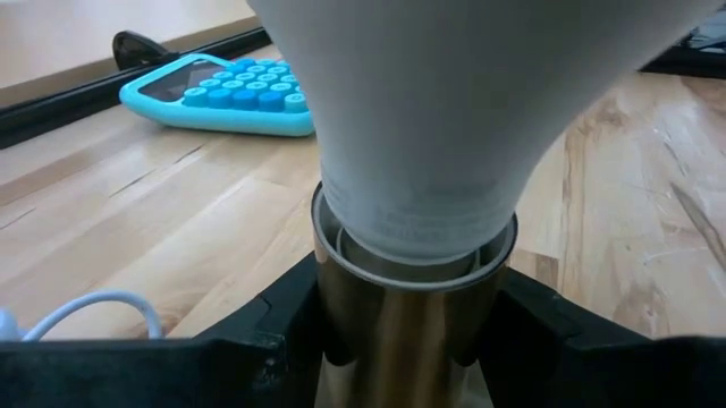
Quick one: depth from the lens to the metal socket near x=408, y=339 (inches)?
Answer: That's 2.7 in.
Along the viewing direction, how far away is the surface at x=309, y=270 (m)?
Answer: It's roughly 0.088 m from the lens.
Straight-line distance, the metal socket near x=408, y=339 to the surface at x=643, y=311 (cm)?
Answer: Roughly 12.1 cm.
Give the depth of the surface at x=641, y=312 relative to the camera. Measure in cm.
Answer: 13.8 cm from the camera.
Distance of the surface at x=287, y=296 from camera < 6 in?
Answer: Yes.
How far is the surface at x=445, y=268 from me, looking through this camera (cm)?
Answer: Around 6.6 cm.
